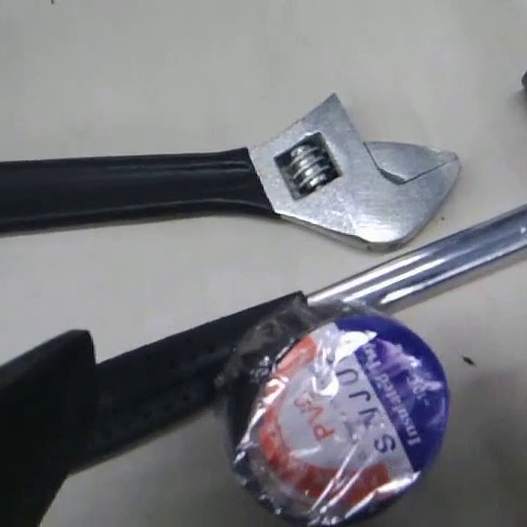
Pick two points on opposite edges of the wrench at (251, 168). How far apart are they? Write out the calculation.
Actual size ≈ 14.3 cm
Edge pixels: (12, 161), (457, 175)
Size in the image = sqrt((457 - 12)^2 + (175 - 161)^2) = 445 px
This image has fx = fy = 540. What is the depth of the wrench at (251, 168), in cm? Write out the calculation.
Distance from the camera = focal length * actual size / size in the image = 540 * 14.3 / 445 = 17.4 cm
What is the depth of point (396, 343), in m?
0.13
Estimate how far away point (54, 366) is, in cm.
10.1
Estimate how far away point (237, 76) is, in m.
0.19
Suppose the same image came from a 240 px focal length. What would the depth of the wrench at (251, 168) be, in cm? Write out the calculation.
Distance from the camera = focal length * actual size / size in the image = 240 * 14.3 / 445 = 7.7 cm
